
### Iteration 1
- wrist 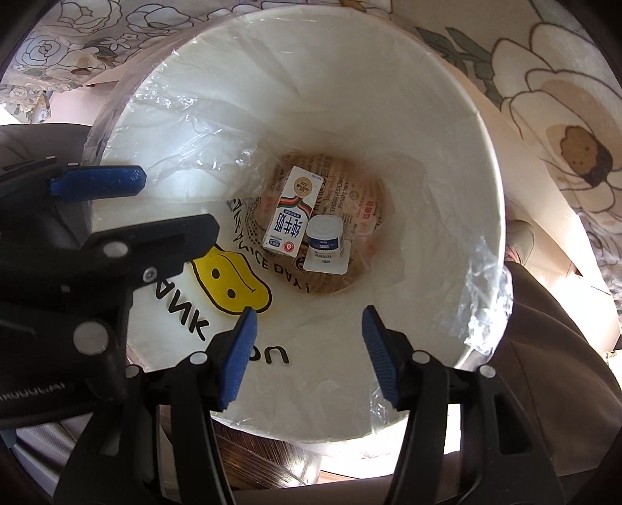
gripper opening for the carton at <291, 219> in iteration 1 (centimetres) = 4.9

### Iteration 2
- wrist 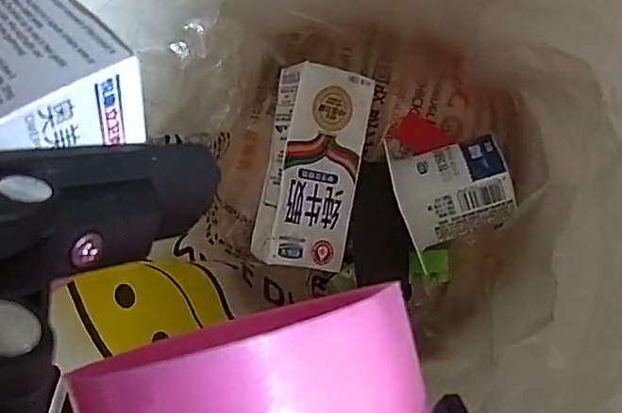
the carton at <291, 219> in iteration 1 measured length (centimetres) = 12.8
